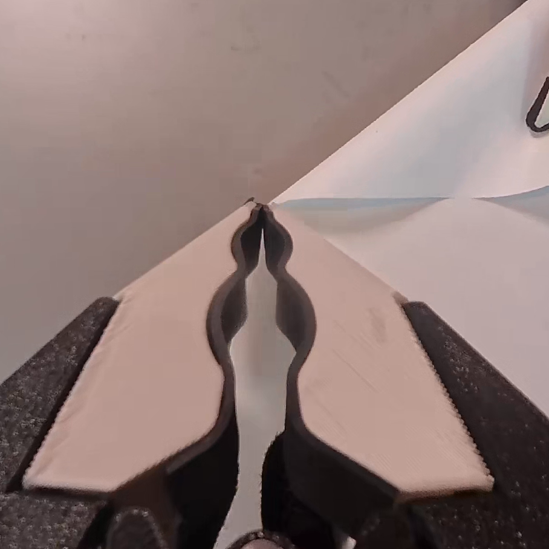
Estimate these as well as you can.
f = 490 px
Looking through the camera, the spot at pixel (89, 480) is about seven centimetres away.
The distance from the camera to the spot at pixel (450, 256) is sixteen centimetres.
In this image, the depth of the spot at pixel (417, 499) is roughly six centimetres.
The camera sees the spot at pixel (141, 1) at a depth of sixteen centimetres.
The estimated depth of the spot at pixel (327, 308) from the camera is ten centimetres.
